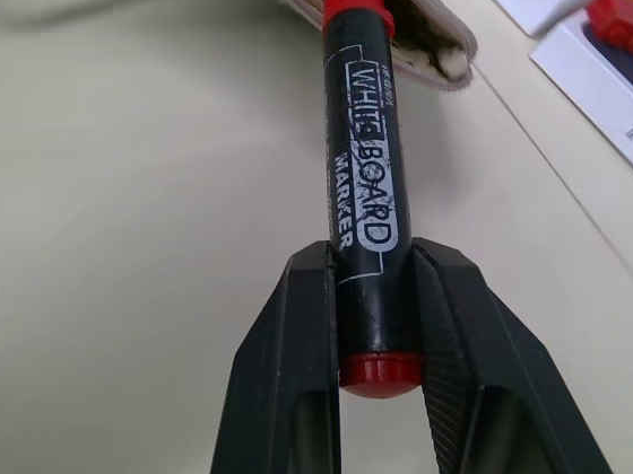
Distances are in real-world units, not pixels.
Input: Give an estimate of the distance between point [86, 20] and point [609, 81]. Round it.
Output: Point [609, 81] lies at a distance from point [86, 20] of about 28 cm.
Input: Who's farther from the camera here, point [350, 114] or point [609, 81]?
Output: For point [350, 114] versus point [609, 81], the deeper object is point [609, 81].
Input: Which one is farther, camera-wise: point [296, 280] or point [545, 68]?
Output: Seen from the camera, of point [296, 280] and point [545, 68] the further one is point [545, 68].
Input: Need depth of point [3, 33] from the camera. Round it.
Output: Point [3, 33] sits 16 cm from the camera.
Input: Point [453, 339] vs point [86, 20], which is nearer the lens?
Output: Between point [453, 339] and point [86, 20], the one that comes first in depth is point [453, 339].
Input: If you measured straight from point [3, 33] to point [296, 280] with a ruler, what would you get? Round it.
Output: The estimated distance from point [296, 280] to point [3, 33] is 16 cm.
